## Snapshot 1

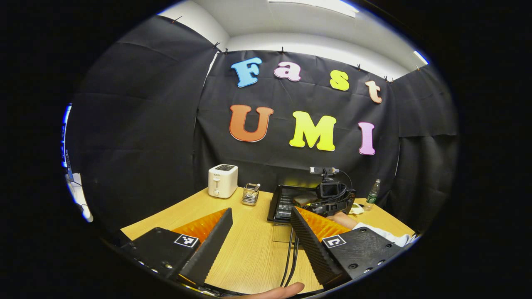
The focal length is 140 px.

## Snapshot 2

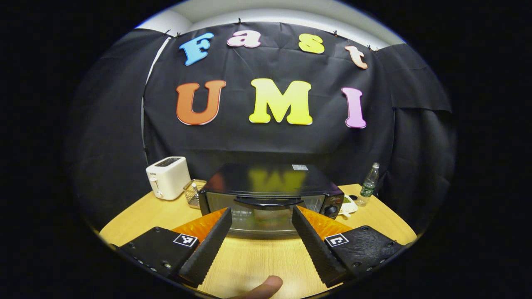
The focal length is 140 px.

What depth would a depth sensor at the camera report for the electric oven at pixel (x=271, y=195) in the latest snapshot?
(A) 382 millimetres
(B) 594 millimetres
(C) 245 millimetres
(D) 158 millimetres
C

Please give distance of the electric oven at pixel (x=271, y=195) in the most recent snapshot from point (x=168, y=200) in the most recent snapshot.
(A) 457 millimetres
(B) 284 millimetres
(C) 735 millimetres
A

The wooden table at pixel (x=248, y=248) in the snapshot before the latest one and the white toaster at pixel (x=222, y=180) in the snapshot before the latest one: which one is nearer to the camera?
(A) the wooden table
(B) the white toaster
A

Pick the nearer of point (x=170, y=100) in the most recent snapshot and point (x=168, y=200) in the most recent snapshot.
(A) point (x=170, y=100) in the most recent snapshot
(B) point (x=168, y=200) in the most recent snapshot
B

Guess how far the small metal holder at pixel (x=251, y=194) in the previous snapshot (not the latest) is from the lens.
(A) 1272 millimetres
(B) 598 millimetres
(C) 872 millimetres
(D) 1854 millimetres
B

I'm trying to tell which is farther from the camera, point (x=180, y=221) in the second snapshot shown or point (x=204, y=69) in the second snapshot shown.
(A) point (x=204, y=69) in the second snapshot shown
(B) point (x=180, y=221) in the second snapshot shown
A

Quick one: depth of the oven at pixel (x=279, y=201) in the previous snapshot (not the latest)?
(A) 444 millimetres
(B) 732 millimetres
A

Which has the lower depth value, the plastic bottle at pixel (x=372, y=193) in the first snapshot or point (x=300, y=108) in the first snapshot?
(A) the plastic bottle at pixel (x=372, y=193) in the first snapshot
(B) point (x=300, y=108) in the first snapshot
A

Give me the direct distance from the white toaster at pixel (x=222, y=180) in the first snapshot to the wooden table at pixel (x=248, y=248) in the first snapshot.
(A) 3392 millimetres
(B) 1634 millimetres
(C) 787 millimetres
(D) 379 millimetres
D

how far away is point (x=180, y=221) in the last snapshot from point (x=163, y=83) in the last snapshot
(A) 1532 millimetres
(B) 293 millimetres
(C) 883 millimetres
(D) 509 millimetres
C

